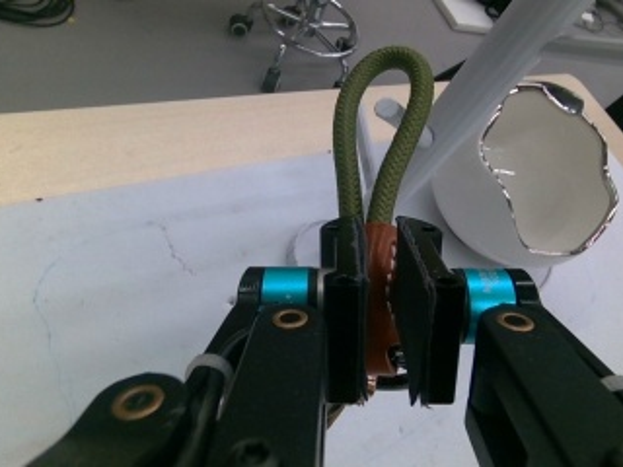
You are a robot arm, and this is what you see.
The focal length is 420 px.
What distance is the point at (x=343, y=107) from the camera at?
It's 13 cm away.
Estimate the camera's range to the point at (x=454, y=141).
17 cm.
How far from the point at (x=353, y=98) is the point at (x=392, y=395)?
Looks like 20 cm.
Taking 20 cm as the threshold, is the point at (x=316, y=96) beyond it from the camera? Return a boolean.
True
